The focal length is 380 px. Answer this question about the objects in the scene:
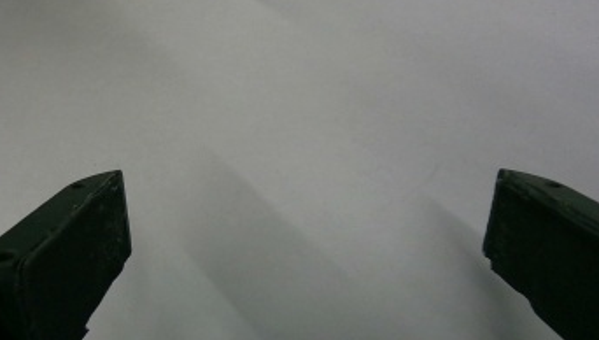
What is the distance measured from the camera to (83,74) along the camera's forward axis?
5.92 inches

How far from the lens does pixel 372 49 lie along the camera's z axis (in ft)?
0.476

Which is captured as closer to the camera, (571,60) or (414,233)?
(414,233)

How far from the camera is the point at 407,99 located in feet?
0.442

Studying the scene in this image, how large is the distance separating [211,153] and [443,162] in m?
0.076

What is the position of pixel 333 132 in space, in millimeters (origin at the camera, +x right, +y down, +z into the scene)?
(11, -13, 131)

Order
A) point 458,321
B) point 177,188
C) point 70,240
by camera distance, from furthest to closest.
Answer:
point 177,188 > point 458,321 > point 70,240

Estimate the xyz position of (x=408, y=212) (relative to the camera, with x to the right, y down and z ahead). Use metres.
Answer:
(0.033, 0.013, 0.117)

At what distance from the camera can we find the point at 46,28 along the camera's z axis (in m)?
0.164

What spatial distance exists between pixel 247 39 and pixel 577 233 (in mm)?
126

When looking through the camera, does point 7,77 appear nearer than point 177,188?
No

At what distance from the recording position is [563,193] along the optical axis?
0.072m

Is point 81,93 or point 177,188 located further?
point 81,93

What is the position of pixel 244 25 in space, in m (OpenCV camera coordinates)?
(-0.023, -0.060, 0.156)

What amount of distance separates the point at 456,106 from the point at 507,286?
0.059 metres

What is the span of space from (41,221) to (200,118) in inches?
3.10

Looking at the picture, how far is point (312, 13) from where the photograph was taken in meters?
0.156

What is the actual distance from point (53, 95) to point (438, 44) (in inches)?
6.02

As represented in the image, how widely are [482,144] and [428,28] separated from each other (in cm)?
5.2

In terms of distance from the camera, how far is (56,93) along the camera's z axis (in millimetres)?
147

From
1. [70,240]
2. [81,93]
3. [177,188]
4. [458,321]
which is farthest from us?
[81,93]

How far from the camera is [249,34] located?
0.503ft

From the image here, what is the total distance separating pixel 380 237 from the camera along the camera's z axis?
11.4 centimetres
